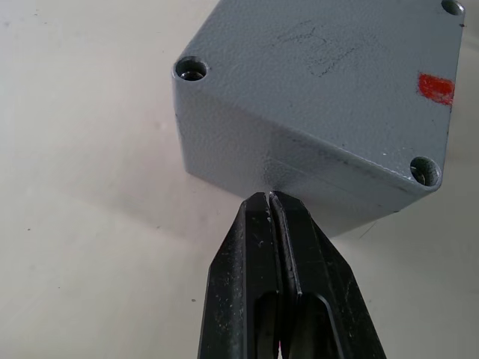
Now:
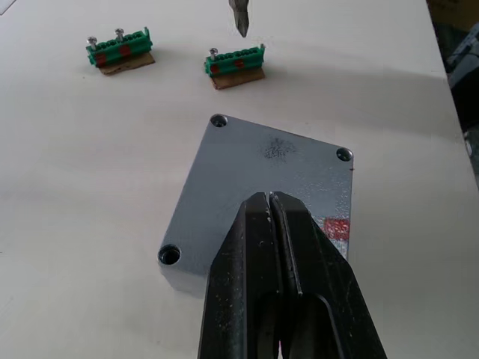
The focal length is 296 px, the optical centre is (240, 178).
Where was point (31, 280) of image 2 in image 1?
[15, 135]
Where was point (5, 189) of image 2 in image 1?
out of view
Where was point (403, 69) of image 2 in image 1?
out of view
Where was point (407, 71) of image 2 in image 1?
out of view
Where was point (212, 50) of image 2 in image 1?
out of view
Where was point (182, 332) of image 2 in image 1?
[192, 223]
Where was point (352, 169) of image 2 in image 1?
[462, 25]
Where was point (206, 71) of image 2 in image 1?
out of view
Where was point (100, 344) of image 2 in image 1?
[89, 219]
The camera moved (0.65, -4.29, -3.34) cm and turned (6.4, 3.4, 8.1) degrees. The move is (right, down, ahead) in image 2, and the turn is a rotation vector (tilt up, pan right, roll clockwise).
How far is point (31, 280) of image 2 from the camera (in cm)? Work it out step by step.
Match in image 1: (15, 135)
Lens distortion: small
Corrected for the turn = (15, 135) rotated by (-6.4, -3.4, -8.1) degrees = (-15, 202)
Disparity in y = 202 - 280 = -78 px
Pixels from centre = 202 - 178 = 24 px
Depth = (focal length * move down - pixels from centre * move ahead) / disparity = (296 * (-4.29) - 24 * (-3.34)) / (-78) = (-1269.84 - (-80.16)) / (-78) = -1189.68 / (-78) = 15.3 cm
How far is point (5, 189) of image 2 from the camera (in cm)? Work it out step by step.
Match in image 1: out of view, so can't triangulate
Depth by eye ~ 16.9 cm
